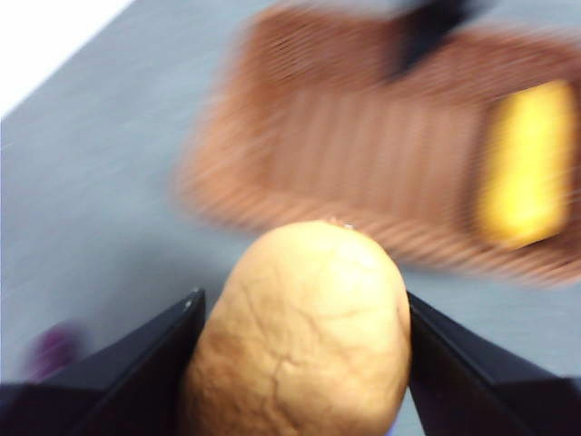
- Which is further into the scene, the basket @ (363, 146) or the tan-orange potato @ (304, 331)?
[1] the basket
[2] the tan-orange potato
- 1
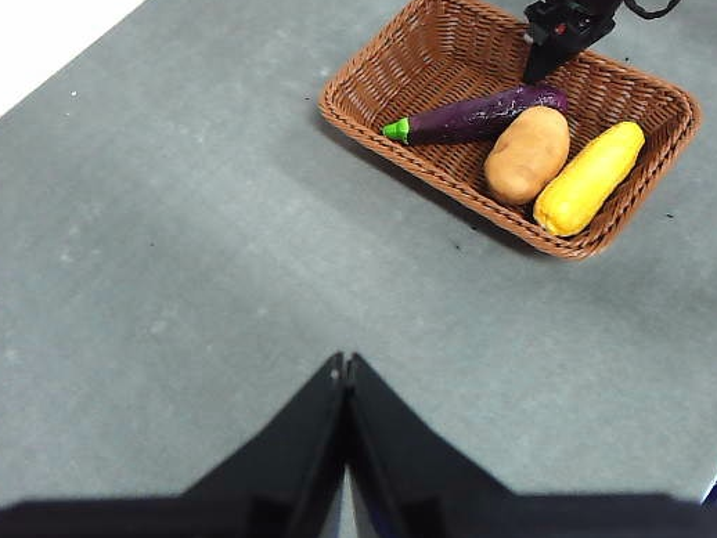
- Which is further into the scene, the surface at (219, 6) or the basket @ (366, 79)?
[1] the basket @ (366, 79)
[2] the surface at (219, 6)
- 2
